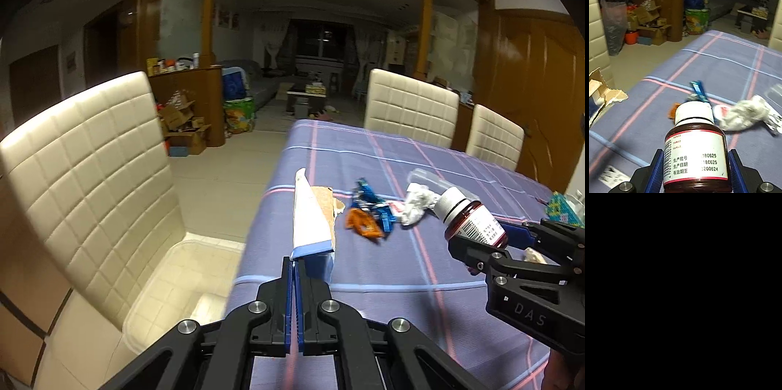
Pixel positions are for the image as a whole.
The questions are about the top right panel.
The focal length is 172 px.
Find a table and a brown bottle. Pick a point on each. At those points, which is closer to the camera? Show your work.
Table: at (766, 69), depth ≈ 42.8 cm
Brown bottle: at (696, 158), depth ≈ 9.4 cm
Compare the depths: 9.4 < 42.8
Closer to the camera: brown bottle
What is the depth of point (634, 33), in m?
2.10
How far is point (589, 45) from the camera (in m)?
0.48
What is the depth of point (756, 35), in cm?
287.9
